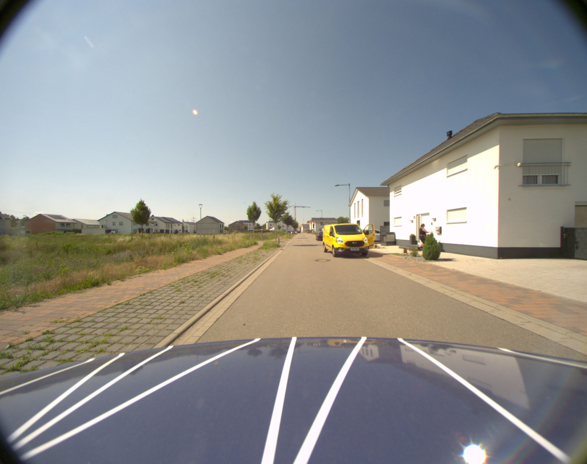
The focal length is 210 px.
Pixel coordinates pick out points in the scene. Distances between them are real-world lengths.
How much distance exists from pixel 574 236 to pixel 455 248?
12.8 feet

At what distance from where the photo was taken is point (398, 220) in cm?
1787

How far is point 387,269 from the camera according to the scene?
334 inches

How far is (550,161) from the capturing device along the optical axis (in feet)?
28.5

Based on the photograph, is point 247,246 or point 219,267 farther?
point 247,246

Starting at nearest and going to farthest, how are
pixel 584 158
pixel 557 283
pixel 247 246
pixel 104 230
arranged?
pixel 557 283 < pixel 584 158 < pixel 247 246 < pixel 104 230

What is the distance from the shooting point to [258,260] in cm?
1207

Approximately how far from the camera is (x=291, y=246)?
23291 mm

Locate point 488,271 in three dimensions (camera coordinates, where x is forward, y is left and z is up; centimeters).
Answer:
(730, -687, -131)

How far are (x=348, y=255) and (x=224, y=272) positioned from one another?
644cm

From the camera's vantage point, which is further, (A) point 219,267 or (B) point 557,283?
(A) point 219,267

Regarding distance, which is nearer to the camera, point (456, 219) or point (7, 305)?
point (7, 305)

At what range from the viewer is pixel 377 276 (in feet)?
24.1

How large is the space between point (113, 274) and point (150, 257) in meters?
4.88

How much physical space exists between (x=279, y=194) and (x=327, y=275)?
1769 cm

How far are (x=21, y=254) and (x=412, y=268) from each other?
86.2 ft

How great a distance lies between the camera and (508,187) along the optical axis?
8.68m

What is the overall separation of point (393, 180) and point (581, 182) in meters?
10.0

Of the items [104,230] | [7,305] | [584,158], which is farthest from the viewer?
[104,230]

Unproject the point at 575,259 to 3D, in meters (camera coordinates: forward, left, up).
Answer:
(8.17, -11.11, -0.99)

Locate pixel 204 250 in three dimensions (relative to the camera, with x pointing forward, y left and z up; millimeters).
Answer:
(13451, 5857, -1035)

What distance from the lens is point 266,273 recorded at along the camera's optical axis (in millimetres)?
8563

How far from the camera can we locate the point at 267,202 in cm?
2308
